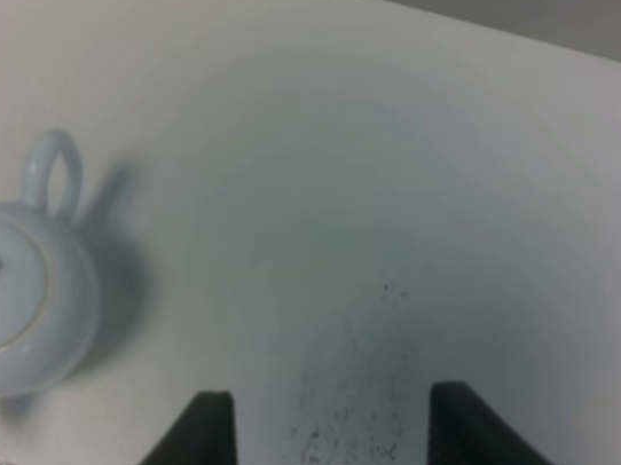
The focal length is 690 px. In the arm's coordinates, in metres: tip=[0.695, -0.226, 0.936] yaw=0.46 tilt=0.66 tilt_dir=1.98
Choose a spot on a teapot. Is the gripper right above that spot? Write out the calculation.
Teapot: at (16, 284)
Spot straight below the gripper: (289, 431)
Gap right in the picture ≈ -0.093 m
Gap up in the picture ≈ 0.047 m
Picture right, in the arm's axes = (cos(yaw), sin(yaw)) = (cos(0.46), sin(0.46)) = (0.896, 0.444)
Picture up, in the arm's axes = (-sin(yaw), cos(yaw)) = (-0.444, 0.896)
Move = gap right · picture right + gap up · picture up = -0.093 · (0.896, 0.444) + 0.047 · (-0.444, 0.896) = (-0.104, 0.001) m
New position = tip + move = (0.695, -0.226) + (-0.104, 0.001) = (0.591, -0.225) m
Distance to move = √((-0.104)² + 0.001²) = 0.104 m
Lined up (within 0.02 m)? 0.104 ≥ 0.02, so no
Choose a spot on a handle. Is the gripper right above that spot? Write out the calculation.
Handle: at (54, 143)
Spot straight below the gripper: (289, 431)
Gap right in the picture ≈ -0.095 m
Gap up in the picture ≈ 0.111 m
Picture right, in the arm's axes = (cos(yaw), sin(yaw)) = (cos(0.46), sin(0.46)) = (0.896, 0.444)
Picture up, in the arm's axes = (-sin(yaw), cos(yaw)) = (-0.444, 0.896)
Move = gap right · picture right + gap up · picture up = -0.095 · (0.896, 0.444) + 0.111 · (-0.444, 0.896) = (-0.134, 0.057) m
New position = tip + move = (0.695, -0.226) + (-0.134, 0.057) = (0.561, -0.169) m
Distance to move = √((-0.134)² + 0.057²) = 0.146 m
Lined up (within 0.02 m)? 0.146 ≥ 0.02, so no
